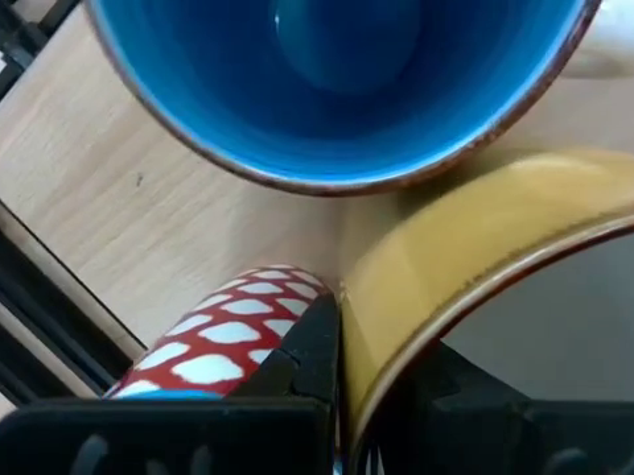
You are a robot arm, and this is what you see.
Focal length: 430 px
Please report the distance between the lens and the spot at pixel x=362, y=66. [centimeters] Round it. Return JSON.
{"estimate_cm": 17}

Quick one: the spot at pixel x=160, y=252 or the blue-glazed mug seen at x=345, y=79, which is farther out from the camera? Return JSON.
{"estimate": "spot at pixel x=160, y=252"}

What's the distance from my viewpoint to the spot at pixel x=605, y=128? [centimeters] Round it. Return JSON.
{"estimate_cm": 16}

how far away is the spot at pixel x=111, y=180 from the camera in this shot
[centimeters] Round it. Return JSON.
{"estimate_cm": 19}

When you look at this picture and think about how far things are from the camera, which would you say is nearer, the spot at pixel x=20, y=202 or the spot at pixel x=77, y=337? Return JSON.
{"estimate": "spot at pixel x=20, y=202"}

What is the depth value of the spot at pixel x=350, y=239? [centimeters] Round it. Return JSON.
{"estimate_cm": 19}

